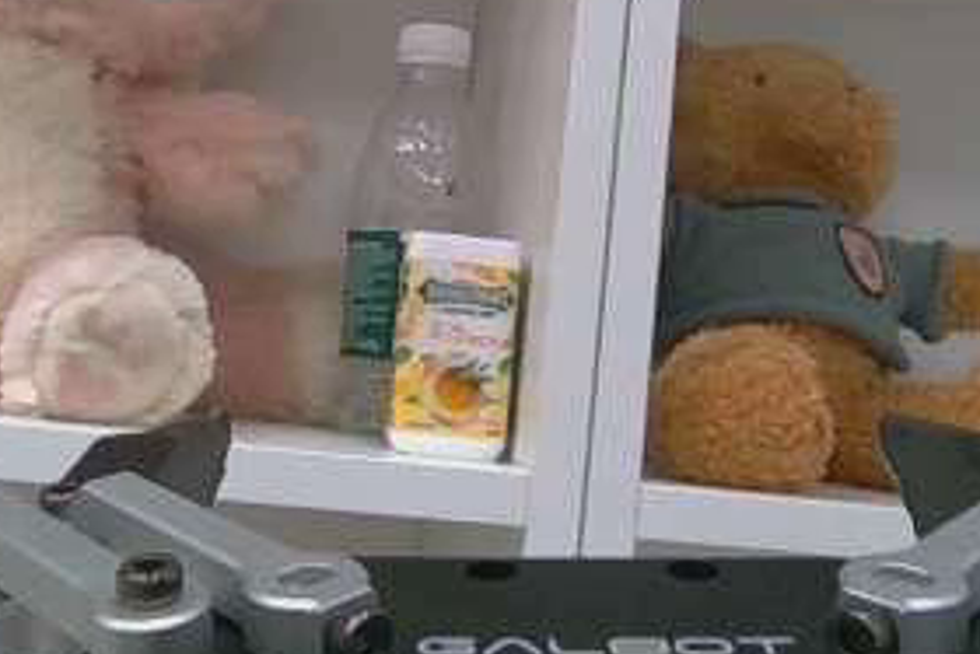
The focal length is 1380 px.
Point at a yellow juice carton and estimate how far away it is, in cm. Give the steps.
Position in the image: (456, 281)
Opposite edges: (398, 340), (516, 351)
Apparent span = sqrt((516 - 398)^2 + (351 - 340)^2) = 119 px
Actual span: about 4.2 cm
Distance = focal length * actual span / apparent span = 1380 * 4.2 / 119 = 48.7 cm
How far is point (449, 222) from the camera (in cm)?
57.0
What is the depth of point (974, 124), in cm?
76.7
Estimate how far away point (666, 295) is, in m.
0.62
